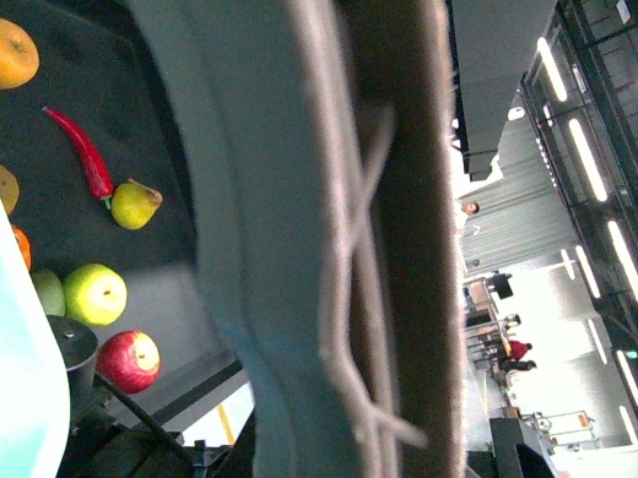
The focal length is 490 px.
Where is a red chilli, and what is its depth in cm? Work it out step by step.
Pixel: (81, 151)
Edge pixels: (60, 112), (110, 198)
Size in the image = sqrt((110 - 60)^2 + (198 - 112)^2) = 99 px
Real size: about 13.9 cm
Distance from the camera = focal length * real size / size in the image = 490 * 13.9 / 99 = 68.8 cm
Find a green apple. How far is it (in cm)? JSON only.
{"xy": [97, 294], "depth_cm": 59.2}
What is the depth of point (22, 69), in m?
0.591
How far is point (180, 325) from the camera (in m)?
0.810
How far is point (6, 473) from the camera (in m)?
0.193
